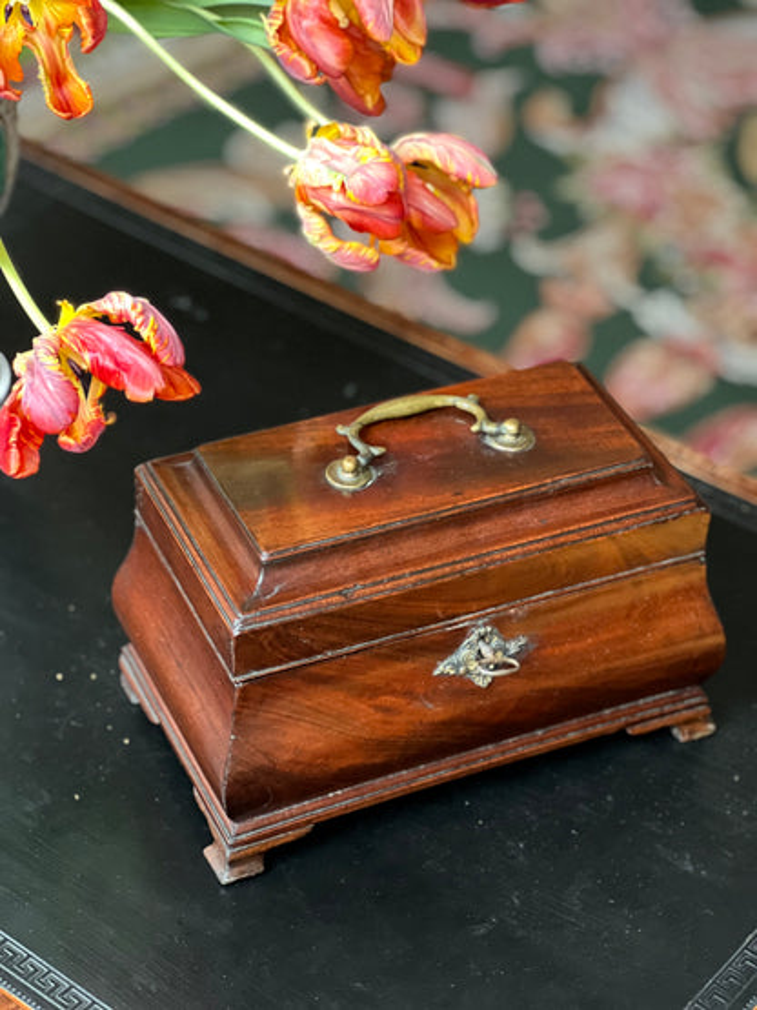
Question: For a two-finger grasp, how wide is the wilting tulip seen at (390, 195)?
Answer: 65 millimetres

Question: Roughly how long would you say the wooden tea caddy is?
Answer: 241 millimetres

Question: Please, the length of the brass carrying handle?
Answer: 79 millimetres

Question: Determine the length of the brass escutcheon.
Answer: 39 millimetres

